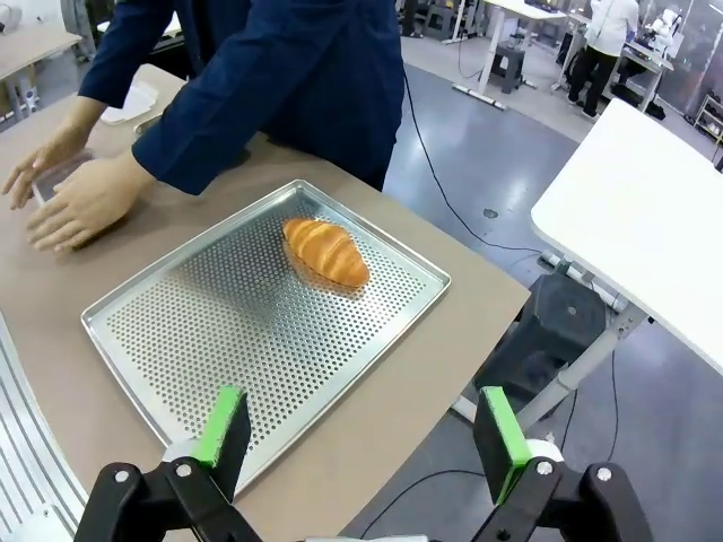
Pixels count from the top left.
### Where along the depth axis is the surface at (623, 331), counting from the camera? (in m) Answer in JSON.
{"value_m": 0.76}

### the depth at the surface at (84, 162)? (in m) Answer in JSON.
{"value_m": 0.59}

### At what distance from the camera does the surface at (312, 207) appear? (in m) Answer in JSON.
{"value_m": 0.63}

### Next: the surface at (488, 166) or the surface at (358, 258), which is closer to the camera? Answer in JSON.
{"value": "surface at (358, 258)"}

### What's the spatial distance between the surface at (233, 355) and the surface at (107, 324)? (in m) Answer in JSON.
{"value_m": 0.18}

